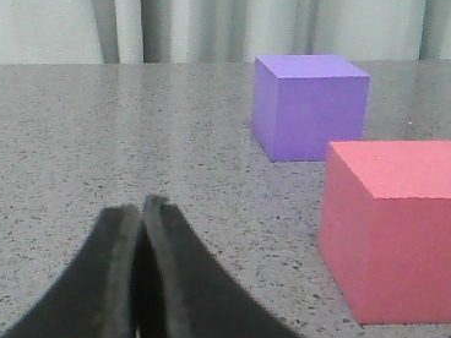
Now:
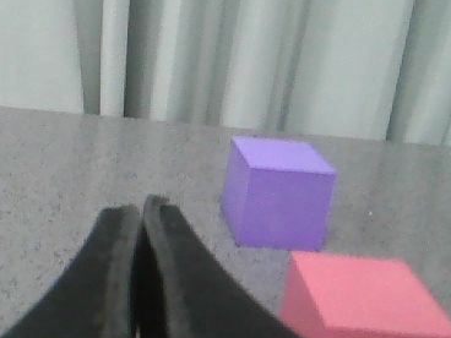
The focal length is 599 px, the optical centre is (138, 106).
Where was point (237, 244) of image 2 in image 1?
[271, 160]
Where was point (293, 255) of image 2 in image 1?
[331, 144]
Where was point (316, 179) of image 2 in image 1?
[349, 82]
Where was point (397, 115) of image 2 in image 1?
[429, 33]
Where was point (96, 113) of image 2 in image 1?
[115, 60]
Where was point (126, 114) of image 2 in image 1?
[147, 59]
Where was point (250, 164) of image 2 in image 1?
[278, 76]
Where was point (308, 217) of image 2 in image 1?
[344, 124]
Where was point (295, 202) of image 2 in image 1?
[330, 110]
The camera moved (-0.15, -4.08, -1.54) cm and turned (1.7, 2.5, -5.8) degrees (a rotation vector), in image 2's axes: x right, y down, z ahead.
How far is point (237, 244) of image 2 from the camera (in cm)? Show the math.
Match in image 1: (271, 160)
Lens distortion: small
With the camera's turn undone = (271, 160) rotated by (-1.7, -2.5, 5.8) degrees = (237, 189)
Parallax in y = 189 - 244 = -55 px
Pixels from centre = 189 - 106 = 83 px
Depth = (focal length * move down - pixels from centre * move ahead) / parallax = (599 * (-4.08) - 83 * (-1.54)) / (-55) = (-2443.92 - (-127.82)) / (-55) = -2316.1 / (-55) = 42.1 cm
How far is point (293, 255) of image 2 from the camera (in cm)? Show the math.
Match in image 1: (331, 144)
Lens distortion: small
With the camera's turn undone = (331, 144) rotated by (-1.7, -2.5, 5.8) degrees = (297, 179)
Parallax in y = 179 - 255 = -76 px
Pixels from centre = 179 - 106 = 73 px
Depth = (focal length * move down - pixels from centre * move ahead) / parallax = (599 * (-4.08) - 73 * (-1.54)) / (-76) = (-2443.92 - (-112.42)) / (-76) = -2331.5 / (-76) = 30.7 cm
